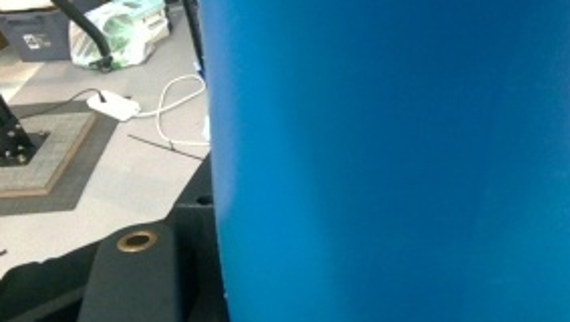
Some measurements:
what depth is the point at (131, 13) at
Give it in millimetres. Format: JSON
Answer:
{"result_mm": 2187}
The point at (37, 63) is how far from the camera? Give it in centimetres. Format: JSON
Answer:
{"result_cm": 228.3}
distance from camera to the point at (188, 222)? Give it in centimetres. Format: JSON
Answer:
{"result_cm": 8.4}
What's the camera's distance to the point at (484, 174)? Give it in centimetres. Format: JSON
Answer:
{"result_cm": 4.3}
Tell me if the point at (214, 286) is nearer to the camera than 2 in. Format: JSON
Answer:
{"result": false}
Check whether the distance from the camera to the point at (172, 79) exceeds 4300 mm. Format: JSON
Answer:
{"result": false}
